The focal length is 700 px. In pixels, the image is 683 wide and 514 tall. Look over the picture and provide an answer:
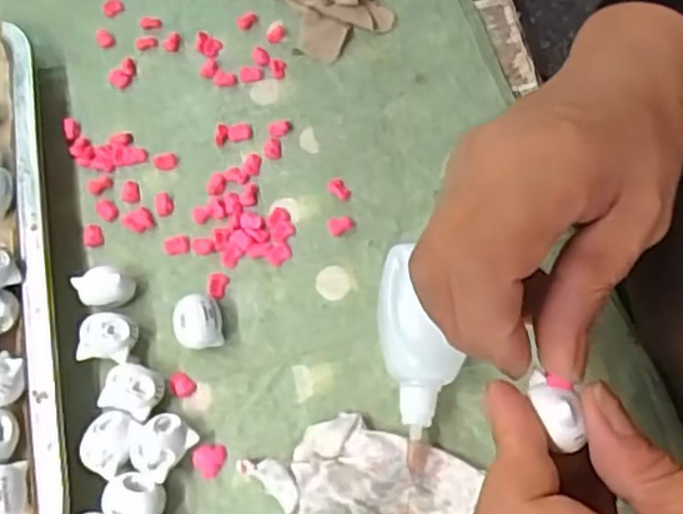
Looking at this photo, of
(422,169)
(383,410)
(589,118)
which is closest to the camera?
(589,118)

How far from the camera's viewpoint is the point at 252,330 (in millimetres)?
356

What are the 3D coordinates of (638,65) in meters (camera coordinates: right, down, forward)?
(0.114, -0.073, 0.256)

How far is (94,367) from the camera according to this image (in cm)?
35.1

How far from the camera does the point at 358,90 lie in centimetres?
39.5

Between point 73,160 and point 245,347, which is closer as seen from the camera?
point 245,347

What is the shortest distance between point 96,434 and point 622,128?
0.840 feet

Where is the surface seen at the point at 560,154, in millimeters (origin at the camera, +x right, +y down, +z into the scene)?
(70, -33, 217)

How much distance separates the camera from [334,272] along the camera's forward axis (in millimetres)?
360

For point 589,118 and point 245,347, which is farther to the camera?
point 245,347

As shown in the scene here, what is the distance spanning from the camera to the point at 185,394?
347 mm

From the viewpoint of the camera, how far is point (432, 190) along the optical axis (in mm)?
369

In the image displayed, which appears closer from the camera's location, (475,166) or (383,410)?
(475,166)

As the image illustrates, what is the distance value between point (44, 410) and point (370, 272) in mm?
158

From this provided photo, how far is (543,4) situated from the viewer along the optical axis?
3.917 ft

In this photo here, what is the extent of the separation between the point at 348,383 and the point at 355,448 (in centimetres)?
3.1

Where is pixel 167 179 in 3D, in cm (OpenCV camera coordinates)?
(-9.4, -4.4, 39.0)

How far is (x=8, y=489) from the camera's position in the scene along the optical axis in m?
0.324

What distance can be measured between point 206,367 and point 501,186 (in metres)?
0.187

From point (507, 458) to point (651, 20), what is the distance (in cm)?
17.9

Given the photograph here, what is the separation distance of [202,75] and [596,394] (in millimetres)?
285

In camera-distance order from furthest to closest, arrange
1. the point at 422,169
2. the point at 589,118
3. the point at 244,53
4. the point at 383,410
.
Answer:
1. the point at 244,53
2. the point at 422,169
3. the point at 383,410
4. the point at 589,118

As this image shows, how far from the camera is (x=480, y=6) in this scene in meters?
0.403
